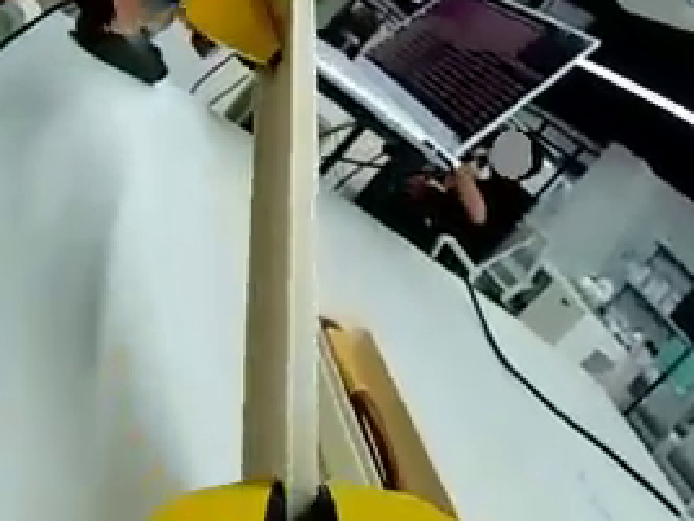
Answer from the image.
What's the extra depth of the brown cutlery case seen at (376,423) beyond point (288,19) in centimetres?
around 8.1 cm
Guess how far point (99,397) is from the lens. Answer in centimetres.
around 16.4 cm
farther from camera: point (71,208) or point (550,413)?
point (550,413)
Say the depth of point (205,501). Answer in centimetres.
around 9.4 cm
